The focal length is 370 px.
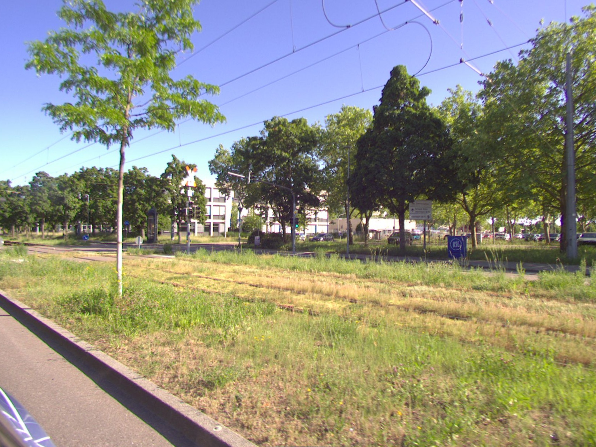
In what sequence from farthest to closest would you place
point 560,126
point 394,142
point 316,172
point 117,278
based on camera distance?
point 316,172, point 394,142, point 560,126, point 117,278

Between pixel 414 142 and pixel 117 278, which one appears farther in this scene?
pixel 414 142

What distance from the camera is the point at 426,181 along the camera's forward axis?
81.5 ft

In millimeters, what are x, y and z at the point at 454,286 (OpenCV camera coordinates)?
(4097, 1601, 9653)

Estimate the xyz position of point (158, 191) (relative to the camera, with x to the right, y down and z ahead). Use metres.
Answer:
(-18.99, -4.30, 51.27)

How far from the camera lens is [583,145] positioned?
2593 cm

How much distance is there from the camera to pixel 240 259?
1707 cm

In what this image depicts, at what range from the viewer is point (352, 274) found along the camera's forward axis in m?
12.1

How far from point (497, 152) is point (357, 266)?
47.8ft

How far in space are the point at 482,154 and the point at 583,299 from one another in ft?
53.6

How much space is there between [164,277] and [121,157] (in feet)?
18.4

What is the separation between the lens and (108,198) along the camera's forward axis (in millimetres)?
67881

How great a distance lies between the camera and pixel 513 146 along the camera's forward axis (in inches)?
964

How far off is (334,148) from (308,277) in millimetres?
26463

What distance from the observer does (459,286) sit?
955cm

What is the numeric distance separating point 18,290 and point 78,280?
1.45m

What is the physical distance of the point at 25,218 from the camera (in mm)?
59250

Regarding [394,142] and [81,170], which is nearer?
[394,142]

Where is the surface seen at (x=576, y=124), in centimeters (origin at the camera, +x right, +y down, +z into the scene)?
(1683, -583, 2204)

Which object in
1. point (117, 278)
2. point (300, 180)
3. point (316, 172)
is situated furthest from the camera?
point (316, 172)

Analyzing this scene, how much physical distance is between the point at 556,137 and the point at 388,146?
448 inches

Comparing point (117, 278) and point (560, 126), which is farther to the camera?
point (560, 126)

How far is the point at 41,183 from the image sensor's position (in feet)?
171
